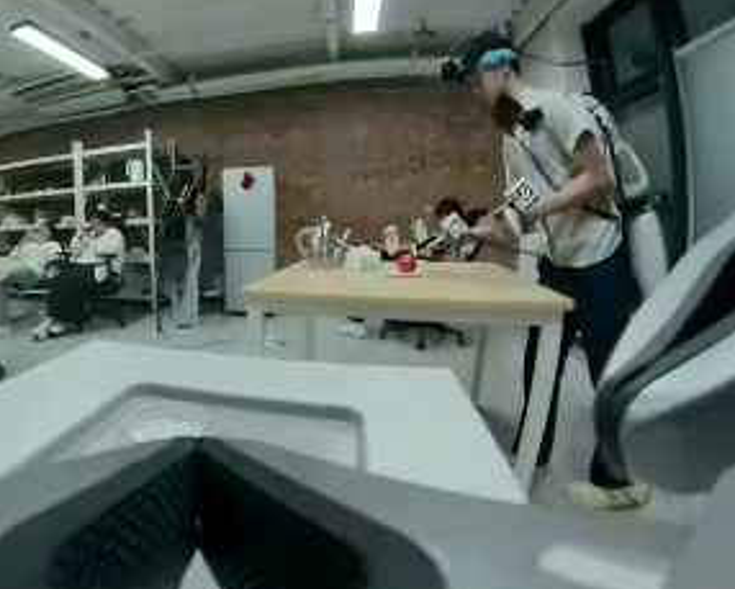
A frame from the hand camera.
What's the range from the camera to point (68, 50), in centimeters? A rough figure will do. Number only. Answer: 196
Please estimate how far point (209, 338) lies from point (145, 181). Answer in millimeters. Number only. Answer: 1750
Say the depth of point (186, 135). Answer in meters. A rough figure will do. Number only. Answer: 3.69
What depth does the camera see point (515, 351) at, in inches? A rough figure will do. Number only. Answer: 118
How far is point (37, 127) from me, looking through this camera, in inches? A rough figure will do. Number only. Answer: 135
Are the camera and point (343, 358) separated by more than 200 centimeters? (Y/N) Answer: Y.
